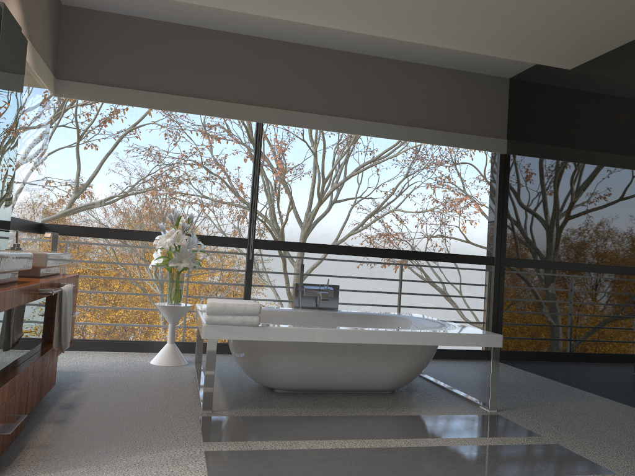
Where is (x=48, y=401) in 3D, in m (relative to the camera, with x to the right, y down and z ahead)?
(-1.56, 0.98, 3.18)

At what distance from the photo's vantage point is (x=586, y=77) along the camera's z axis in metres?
4.74

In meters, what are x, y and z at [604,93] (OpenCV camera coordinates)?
(2.36, -1.15, 4.52)

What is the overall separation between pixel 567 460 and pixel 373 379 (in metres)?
1.33

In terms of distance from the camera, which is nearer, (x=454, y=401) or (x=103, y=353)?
(x=454, y=401)

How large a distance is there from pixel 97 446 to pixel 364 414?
1.54 m

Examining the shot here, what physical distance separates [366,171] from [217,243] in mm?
2894

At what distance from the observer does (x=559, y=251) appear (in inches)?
193

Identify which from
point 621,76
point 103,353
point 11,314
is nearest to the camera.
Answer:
point 11,314

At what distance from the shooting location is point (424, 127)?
562 cm

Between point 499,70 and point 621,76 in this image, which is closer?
point 621,76

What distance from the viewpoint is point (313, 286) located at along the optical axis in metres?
4.72

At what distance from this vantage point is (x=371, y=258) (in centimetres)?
708

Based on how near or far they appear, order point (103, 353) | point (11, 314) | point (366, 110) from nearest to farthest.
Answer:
1. point (11, 314)
2. point (103, 353)
3. point (366, 110)

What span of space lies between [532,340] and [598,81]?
2.38 m

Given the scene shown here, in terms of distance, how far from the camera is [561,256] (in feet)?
16.0

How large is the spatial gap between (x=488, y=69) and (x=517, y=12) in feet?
5.81

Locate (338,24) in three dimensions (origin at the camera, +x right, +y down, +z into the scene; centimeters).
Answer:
(16, -164, 434)

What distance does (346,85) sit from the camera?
5.42 m

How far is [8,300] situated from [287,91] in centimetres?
356

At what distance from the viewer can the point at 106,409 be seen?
122 inches

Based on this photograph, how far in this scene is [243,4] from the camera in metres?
4.10

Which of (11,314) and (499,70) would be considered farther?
(499,70)
